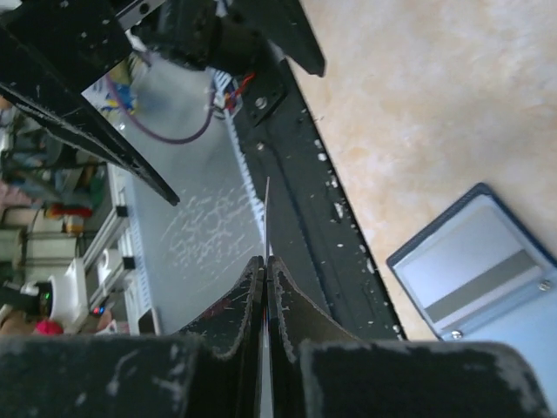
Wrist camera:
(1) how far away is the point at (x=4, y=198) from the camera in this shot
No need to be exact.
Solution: ~282cm
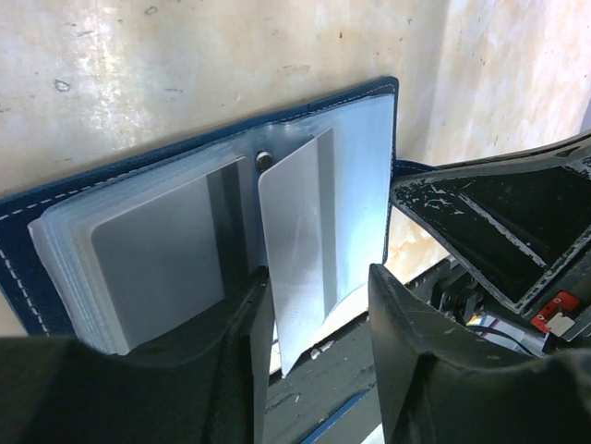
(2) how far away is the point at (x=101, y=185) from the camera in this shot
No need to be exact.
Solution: ~11cm
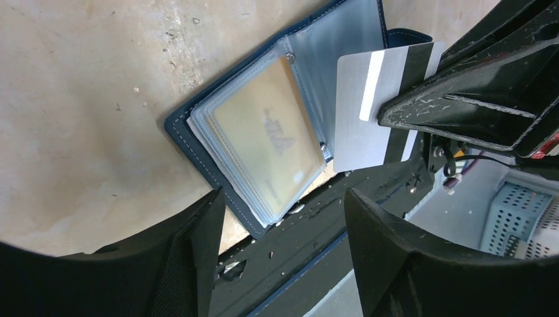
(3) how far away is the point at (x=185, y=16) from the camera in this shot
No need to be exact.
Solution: ~13cm
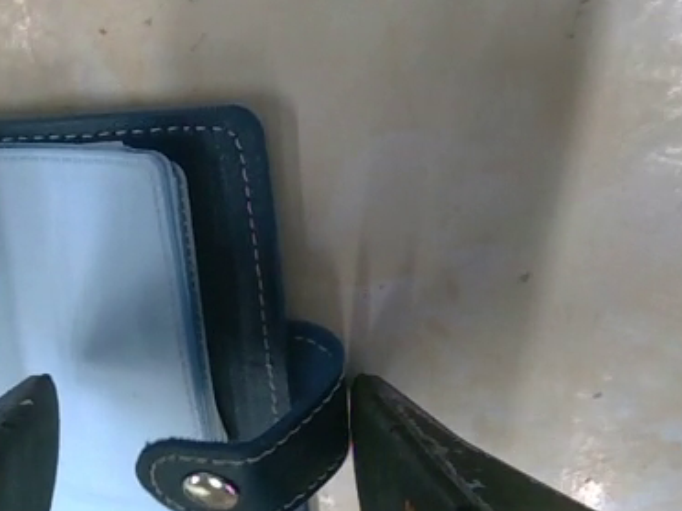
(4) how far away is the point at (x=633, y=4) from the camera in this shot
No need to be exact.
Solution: ~12cm
